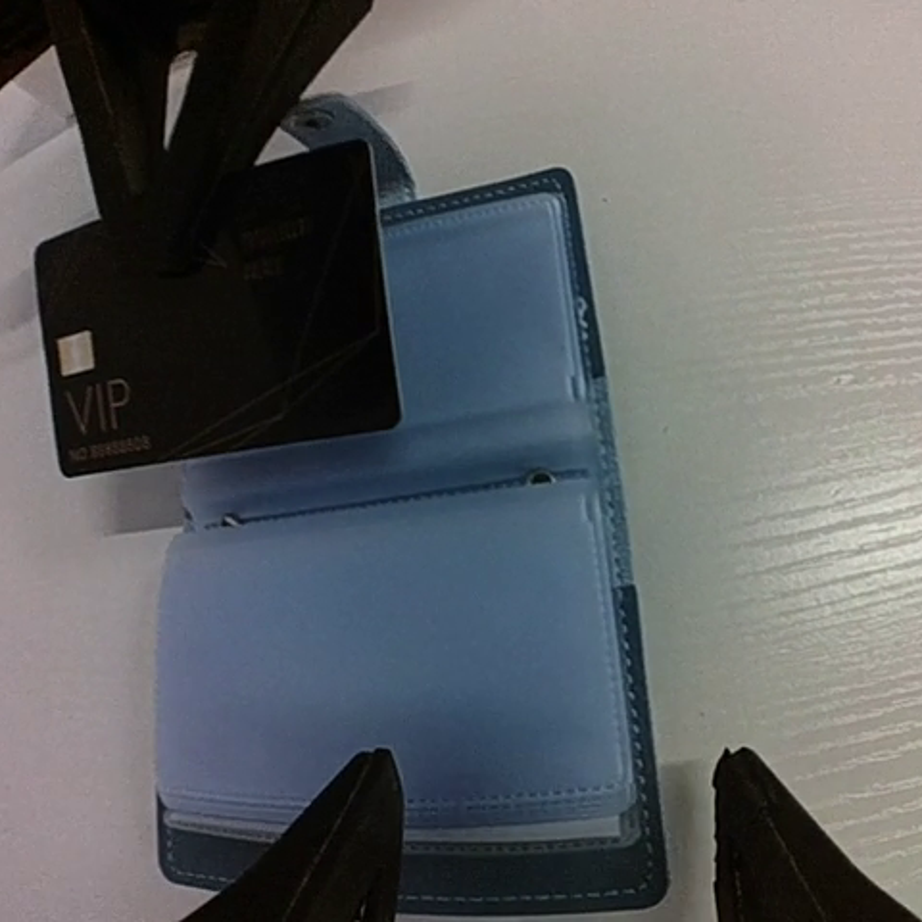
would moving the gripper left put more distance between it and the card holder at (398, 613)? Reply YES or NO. NO
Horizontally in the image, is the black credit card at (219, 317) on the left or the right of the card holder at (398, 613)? Left
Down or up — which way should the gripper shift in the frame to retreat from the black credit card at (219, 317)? Down
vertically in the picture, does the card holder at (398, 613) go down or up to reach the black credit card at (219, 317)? Up
